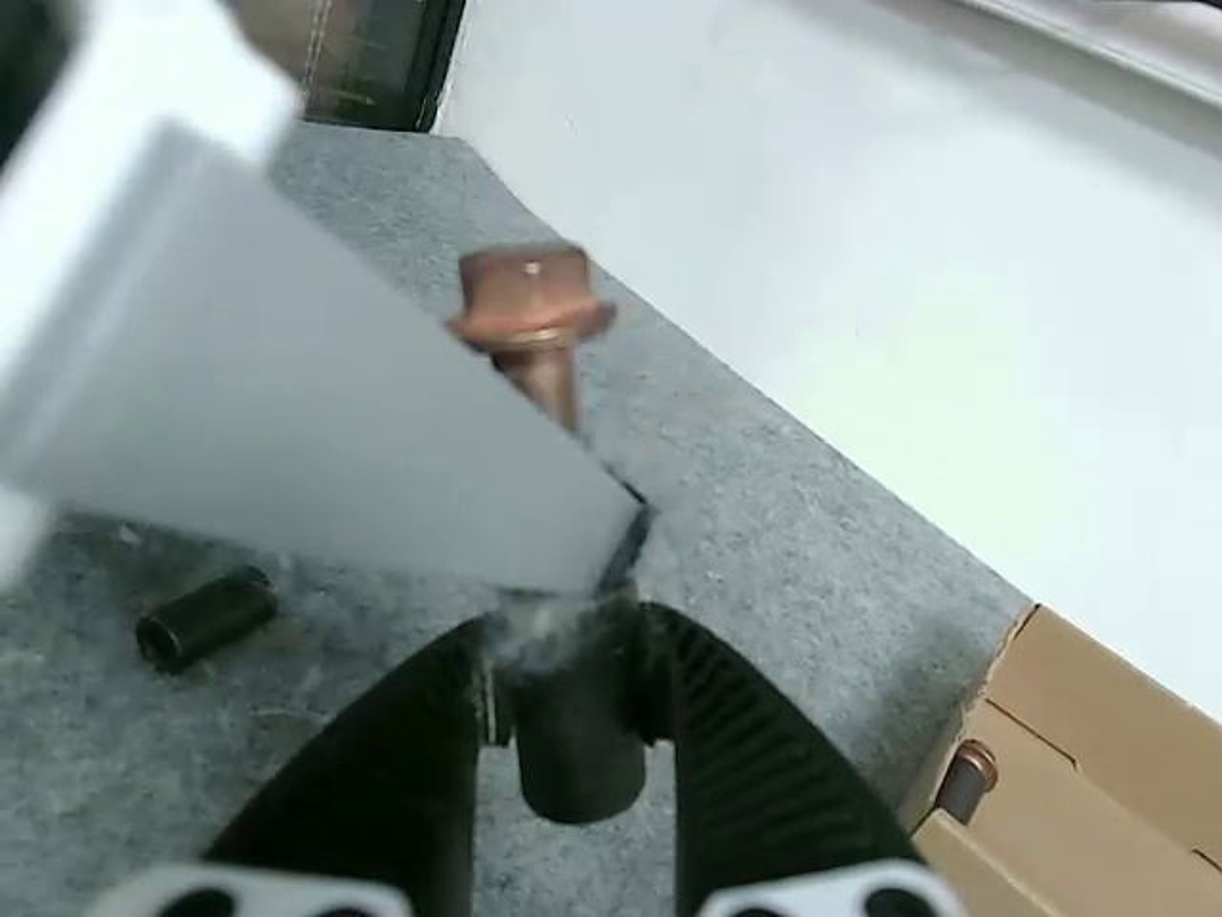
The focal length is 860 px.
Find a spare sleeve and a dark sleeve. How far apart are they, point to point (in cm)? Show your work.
Spare sleeve: at (207, 616), depth ≈ 24.6 cm
Dark sleeve: at (575, 751), depth ≈ 11.2 cm
Gap across the image ≈ 11.4 cm
Depth gap = 24.6 - 11.2 = 13.4 cm
Distance = sqrt(gap across the image^2 + depth gap^2) = sqrt(11.4^2 + 13.4^2) = 17.6 cm
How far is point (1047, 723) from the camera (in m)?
0.359
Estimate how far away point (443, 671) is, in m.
0.102
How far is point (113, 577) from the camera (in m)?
0.260
